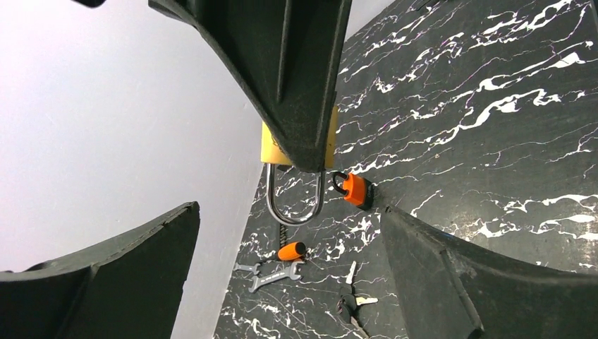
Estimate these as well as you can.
If a horizontal line swept up the image from its bottom edge, which would it touch first, the padlock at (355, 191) or the key at (362, 300)?
[1] the padlock
[2] the key
Answer:
2
Tearing strips off a print of this image starting at its top, which of the padlock or the key at (362, 300) is torn away first?
[1] the key
[2] the padlock
Answer:
2
Suppose the gripper grabbed at its current spot and missed the padlock; from the camera's view, was the padlock to the right or left of the miss?
[1] right
[2] left
Answer:
1
